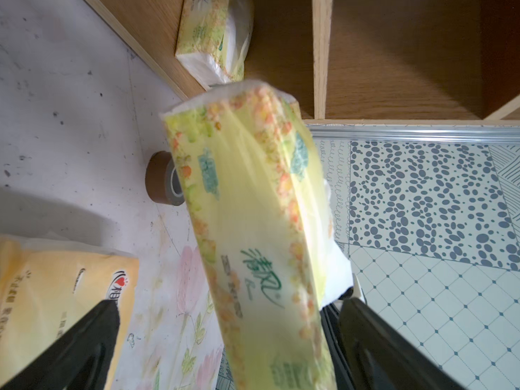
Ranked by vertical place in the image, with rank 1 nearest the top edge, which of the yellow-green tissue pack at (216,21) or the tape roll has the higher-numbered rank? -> the tape roll
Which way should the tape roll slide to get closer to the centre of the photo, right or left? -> right
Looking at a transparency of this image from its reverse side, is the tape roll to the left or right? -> right
